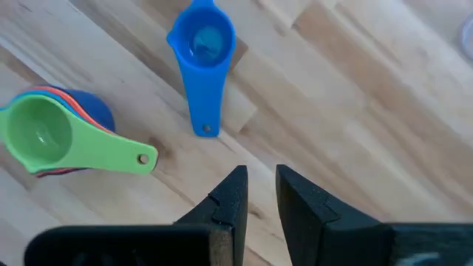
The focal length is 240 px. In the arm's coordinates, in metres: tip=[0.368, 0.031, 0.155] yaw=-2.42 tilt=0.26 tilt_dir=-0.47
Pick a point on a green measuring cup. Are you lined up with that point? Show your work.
Green measuring cup: pixel (49, 139)
Going straight down, the gripper lands at: (264, 133)
Gap right in the image ≈ -0.216 m
Gap up in the image ≈ -0.002 m
Image right, in the arm's axes = (cos(yaw), sin(yaw)) = (cos(-2.42), sin(-2.42)) = (-0.751, -0.661)
Image up, in the arm's axes = (-sin(yaw), cos(yaw)) = (0.661, -0.751)
Move = gap right * image right + gap up * image up = -0.216 * (-0.751, -0.661) + (-0.002) * (0.661, -0.751) = (0.161, 0.144) m
Goal = tip + move = (0.368, 0.031) + (0.161, 0.144) = (0.529, 0.175) m
Length of the move = sqrt(0.161^2 + 0.144^2) = 0.216 m
Lined up (within 0.02 m)? 0.216 >= 0.02, so no
